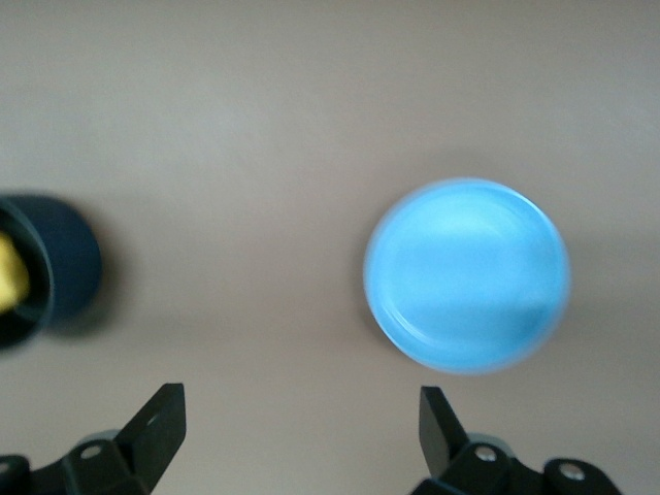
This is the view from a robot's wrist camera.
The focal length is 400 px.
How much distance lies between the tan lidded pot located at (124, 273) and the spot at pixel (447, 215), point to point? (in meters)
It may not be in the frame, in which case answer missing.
missing
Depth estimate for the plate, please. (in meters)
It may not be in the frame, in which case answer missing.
roughly 0.423 m
